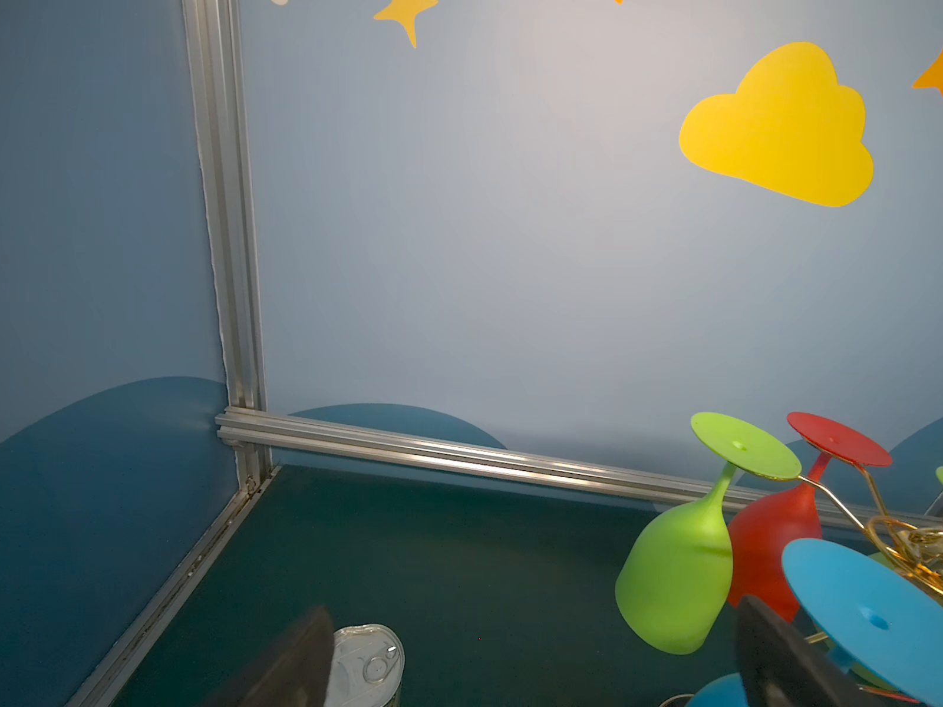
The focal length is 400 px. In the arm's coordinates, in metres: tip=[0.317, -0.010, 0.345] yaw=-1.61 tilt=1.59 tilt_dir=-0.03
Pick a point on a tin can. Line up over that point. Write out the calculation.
Tin can: pixel (367, 668)
Where the gripper would land: below the picture
Error right in the picture: about -0.068 m
Error up in the picture: about 0.141 m
Picture right, in the arm's axes = (cos(yaw), sin(yaw)) = (cos(-1.61), sin(-1.61)) = (-0.039, -0.999)
Picture up, in the arm's axes = (-sin(yaw), cos(yaw)) = (0.999, -0.039)
Move = error right * picture right + error up * picture up = -0.068 * (-0.039, -0.999) + 0.141 * (0.999, -0.039) = (0.144, 0.062) m
Target = tip + move = (0.317, -0.010) + (0.144, 0.062) = (0.461, 0.052) m
Length of the move = sqrt(0.144^2 + 0.062^2) = 0.157 m
Lined up before moving (within 0.02 m)? 0.157 >= 0.02, so no
